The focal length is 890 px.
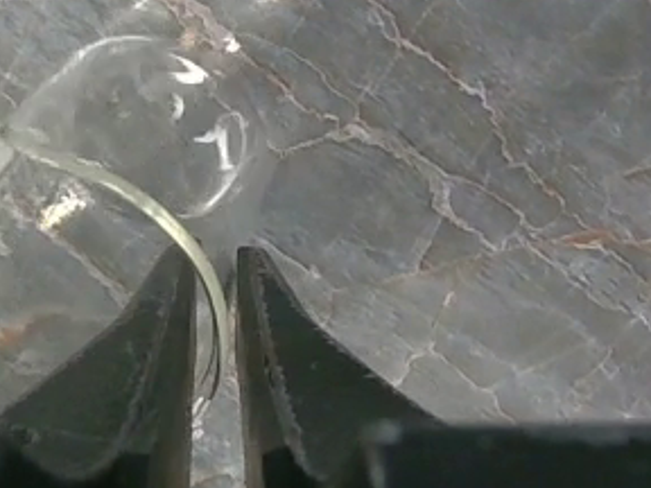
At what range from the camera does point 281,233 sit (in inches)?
8.10

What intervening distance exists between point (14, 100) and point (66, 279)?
5.0 cm

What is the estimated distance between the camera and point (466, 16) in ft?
0.56

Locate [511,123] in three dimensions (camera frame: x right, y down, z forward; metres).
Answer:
(0.037, -0.025, 0.183)

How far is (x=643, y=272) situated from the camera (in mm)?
198

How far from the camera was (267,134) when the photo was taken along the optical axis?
19.2cm

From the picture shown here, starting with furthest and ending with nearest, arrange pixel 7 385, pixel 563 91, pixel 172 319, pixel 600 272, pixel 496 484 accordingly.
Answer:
pixel 7 385, pixel 600 272, pixel 563 91, pixel 172 319, pixel 496 484

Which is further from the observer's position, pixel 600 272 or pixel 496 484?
pixel 600 272

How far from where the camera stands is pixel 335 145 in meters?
0.19

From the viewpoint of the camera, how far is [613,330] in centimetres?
20.7

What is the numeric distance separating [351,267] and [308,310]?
0.66 inches

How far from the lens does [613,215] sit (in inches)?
7.54

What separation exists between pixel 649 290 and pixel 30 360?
157mm

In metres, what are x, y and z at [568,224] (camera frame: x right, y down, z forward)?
(0.051, -0.005, 0.194)

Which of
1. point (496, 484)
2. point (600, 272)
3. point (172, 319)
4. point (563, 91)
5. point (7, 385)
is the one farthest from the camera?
point (7, 385)

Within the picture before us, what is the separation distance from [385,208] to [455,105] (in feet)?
0.10

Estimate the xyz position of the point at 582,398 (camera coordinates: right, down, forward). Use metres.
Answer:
(0.059, 0.035, 0.219)

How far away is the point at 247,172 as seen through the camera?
198mm

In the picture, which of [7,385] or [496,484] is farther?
[7,385]

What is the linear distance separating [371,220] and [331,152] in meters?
0.02

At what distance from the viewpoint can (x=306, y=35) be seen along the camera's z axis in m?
0.18

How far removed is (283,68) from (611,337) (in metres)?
0.10

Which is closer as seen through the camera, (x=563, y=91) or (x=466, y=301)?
(x=563, y=91)
